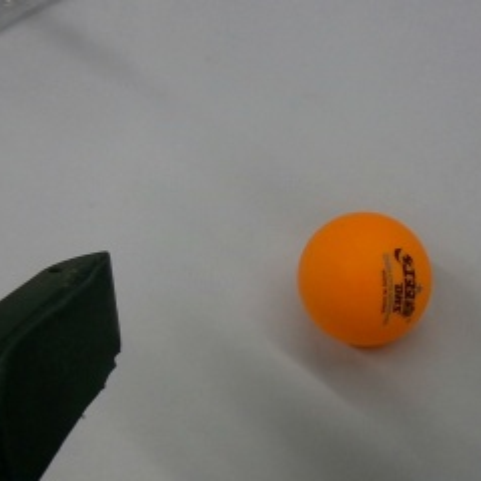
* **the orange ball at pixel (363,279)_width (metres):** 0.037
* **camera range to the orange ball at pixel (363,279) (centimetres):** 11.4
